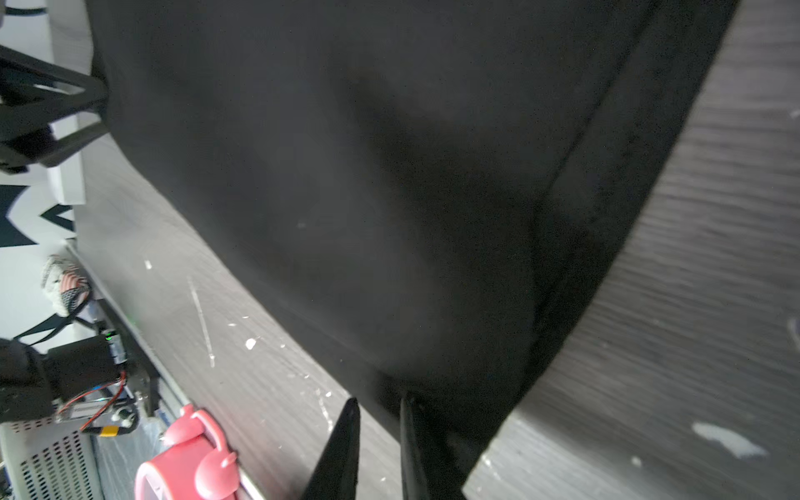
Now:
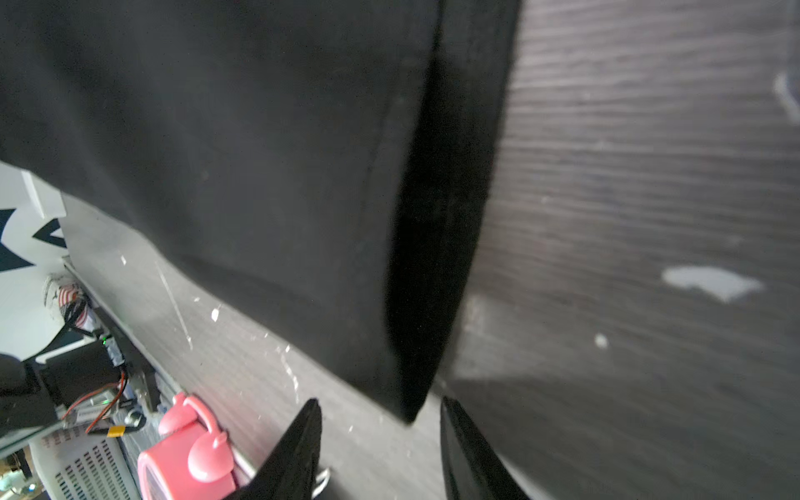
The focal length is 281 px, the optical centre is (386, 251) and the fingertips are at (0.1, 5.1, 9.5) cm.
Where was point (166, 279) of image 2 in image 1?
[199, 296]
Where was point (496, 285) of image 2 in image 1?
[551, 396]
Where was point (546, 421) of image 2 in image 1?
out of view
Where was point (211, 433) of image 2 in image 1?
[220, 452]
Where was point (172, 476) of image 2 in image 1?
[177, 491]
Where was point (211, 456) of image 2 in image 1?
[217, 475]
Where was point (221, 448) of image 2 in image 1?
[229, 468]
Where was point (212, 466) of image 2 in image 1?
[217, 484]
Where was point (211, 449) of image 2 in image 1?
[219, 468]
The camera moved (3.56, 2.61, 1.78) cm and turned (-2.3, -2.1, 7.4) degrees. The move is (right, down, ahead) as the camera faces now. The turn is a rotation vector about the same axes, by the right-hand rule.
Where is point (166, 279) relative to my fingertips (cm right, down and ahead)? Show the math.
In image 1: (199, 296)
Lens distortion: small
Without the rotation = (199, 296) rotated by (2.3, 2.1, -7.4) degrees = (221, 306)
Disparity in x = 221 − 166 = 55 px
Pixels from centre = 221 − 386 = -165 px
Depth = (focal length × move right − pixels from centre × move ahead) / disparity = (281 × 3.56 − (-165) × 1.78) / 55 = (1000.36 − (-293.7)) / 55 = 1294.06 / 55 = 23.5 cm
Right of the camera = (x − centre x) × depth / focal length = (166 − 386) × 23.5 / 281 = -18.4 cm
Down from the camera = (y − centre y) × depth / focal length = (279 − 251) × 23.5 / 281 = 2.3 cm
Offset = (right, down, depth) − fingertips = (-18.4, 2.3, 23.5) − (0.1, 5.1, 9.5) = (-18.5, -2.8, 14.0) cm
Between the fingers? no
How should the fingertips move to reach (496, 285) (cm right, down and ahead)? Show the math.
In image 1: (551, 396)
Lens distortion: small
Without the rotation = (551, 396) rotated by (2.3, 2.1, -7.4) degrees = (579, 362)
Disparity in x = 579 − 496 = 83 px
Pixels from centre = 579 − 386 = 193 px
Depth = (focal length × move right − pixels from centre × move ahead) / disparity = (281 × 3.56 − 193 × 1.78) / 83 = (1000.36 − 343.54) / 83 = 656.82 / 83 = 7.9 cm
Right of the camera = (x − centre x) × depth / focal length = (496 − 386) × 7.9 / 281 = 3.1 cm
Down from the camera = (y − centre y) × depth / focal length = (285 − 251) × 7.9 / 281 = 1.0 cm
Offset = (right, down, depth) − fingertips = (3.1, 1.0, 7.9) − (0.1, 5.1, 9.5) = (3.0, -4.1, -1.6) cm
Between the fingers? no
